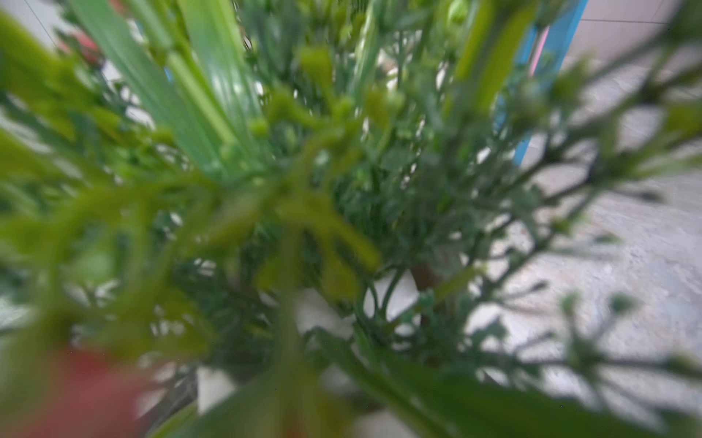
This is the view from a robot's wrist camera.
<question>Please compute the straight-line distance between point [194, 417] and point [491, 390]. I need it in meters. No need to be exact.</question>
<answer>Roughly 0.09 m.</answer>
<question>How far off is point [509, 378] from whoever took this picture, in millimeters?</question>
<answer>Roughly 76 mm.</answer>
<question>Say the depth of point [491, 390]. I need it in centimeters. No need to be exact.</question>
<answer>Roughly 6 cm.</answer>
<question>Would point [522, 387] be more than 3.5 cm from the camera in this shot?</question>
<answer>Yep.</answer>
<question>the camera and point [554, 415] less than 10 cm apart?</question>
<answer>Yep.</answer>
